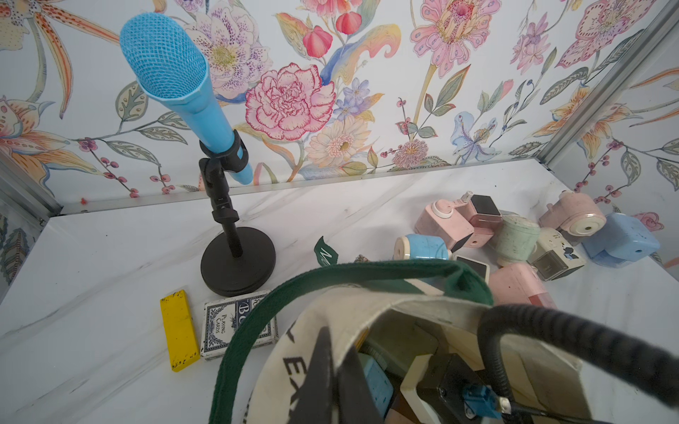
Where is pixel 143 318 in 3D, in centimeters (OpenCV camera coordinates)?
(-26.0, 14.1, 31.9)

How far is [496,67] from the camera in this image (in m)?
0.469

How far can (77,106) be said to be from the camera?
13.36 inches

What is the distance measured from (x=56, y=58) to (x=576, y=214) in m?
0.827

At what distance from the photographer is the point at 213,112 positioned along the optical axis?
8.22 inches

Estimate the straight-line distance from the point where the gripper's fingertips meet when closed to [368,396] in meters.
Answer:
0.033

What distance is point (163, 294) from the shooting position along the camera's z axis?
1.115 ft

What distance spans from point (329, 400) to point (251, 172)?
31.4 centimetres

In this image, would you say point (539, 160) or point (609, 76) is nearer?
point (609, 76)

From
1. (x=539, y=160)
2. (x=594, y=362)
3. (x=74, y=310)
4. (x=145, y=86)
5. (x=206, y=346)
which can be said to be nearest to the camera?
(x=594, y=362)

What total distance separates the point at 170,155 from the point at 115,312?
243 millimetres

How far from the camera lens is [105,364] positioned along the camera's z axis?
284 millimetres

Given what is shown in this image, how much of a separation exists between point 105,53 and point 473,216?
1.885 ft

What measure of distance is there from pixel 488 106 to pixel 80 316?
79.2cm

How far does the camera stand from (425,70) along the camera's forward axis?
43.4 cm

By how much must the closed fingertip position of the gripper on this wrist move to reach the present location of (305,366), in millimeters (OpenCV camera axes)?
(-12, 6, -6)

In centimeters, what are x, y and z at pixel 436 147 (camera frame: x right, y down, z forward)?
(24.1, -13.5, 57.5)

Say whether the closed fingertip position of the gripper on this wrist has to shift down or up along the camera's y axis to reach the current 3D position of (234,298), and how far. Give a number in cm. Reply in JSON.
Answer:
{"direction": "down", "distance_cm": 6.8}

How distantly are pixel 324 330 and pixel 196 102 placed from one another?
0.184 m

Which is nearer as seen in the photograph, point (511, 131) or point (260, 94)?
point (260, 94)

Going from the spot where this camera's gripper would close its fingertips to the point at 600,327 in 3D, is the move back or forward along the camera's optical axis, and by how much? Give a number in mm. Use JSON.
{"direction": "back", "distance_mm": 46}

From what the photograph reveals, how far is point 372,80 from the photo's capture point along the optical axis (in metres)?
0.420

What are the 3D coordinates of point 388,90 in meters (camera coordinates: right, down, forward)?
(0.097, -0.202, 0.440)

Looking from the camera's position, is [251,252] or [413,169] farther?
[413,169]

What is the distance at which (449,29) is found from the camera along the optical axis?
0.393 m

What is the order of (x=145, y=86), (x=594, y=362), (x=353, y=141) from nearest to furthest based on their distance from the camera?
(x=594, y=362) < (x=145, y=86) < (x=353, y=141)

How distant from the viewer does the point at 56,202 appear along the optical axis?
1.389ft
